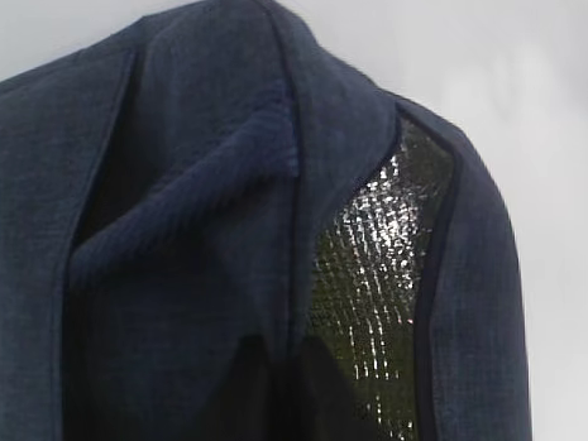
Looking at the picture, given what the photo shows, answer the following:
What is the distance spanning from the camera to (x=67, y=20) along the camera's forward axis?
33.1cm

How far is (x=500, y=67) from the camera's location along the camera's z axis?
1.555 feet

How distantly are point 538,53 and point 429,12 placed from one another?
10.5 cm

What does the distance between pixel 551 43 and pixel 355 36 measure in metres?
0.187

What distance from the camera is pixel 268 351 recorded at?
10.8 cm

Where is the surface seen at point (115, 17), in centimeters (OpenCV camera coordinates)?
(-9.9, -11.3, 34.3)

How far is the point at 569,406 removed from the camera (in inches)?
17.63

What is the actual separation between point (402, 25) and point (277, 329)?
365 millimetres

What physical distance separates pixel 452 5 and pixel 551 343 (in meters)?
0.253

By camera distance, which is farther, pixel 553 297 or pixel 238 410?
pixel 553 297

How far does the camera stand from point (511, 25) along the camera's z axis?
48.9 centimetres

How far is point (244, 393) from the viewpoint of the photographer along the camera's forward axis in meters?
0.093

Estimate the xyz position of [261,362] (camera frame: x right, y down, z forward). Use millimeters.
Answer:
(-5, 24, 103)

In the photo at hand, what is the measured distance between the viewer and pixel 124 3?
0.347 meters

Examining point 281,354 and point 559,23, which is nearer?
point 281,354

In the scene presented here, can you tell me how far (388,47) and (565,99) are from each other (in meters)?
0.167

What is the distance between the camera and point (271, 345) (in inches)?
4.35

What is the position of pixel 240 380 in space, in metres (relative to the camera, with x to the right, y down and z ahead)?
(-0.008, 0.025, 0.097)

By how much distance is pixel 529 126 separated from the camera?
18.76 inches

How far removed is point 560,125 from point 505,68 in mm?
65
